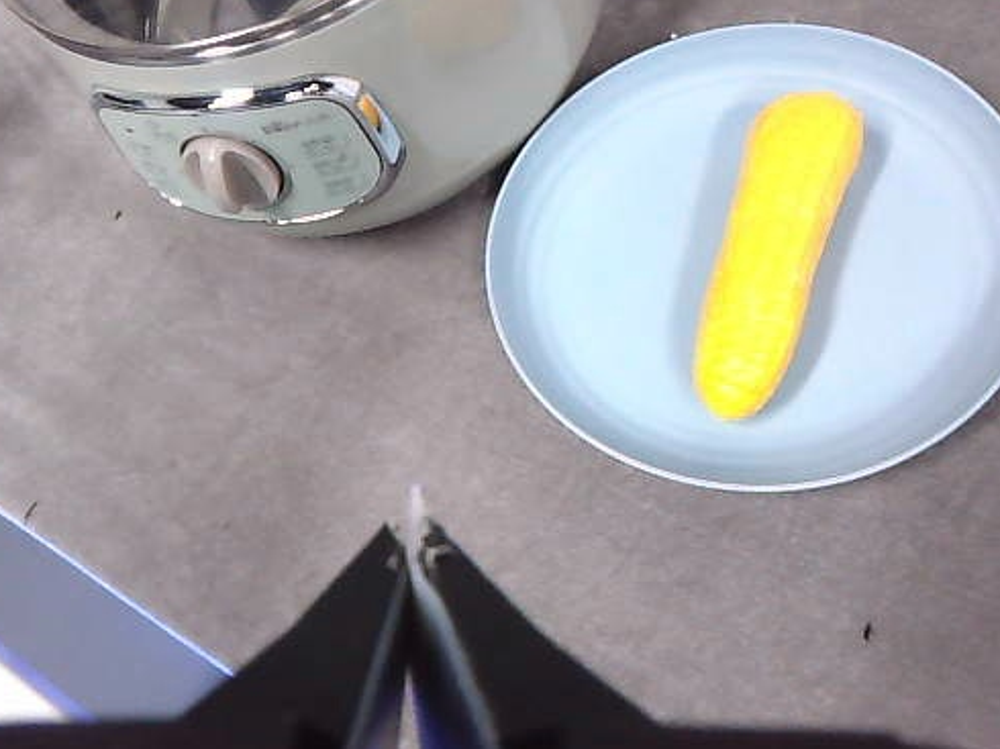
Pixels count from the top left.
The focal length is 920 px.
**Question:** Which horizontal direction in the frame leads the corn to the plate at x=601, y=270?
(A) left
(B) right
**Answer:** (A)

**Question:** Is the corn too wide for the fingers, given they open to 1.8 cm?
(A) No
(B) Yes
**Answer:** (B)

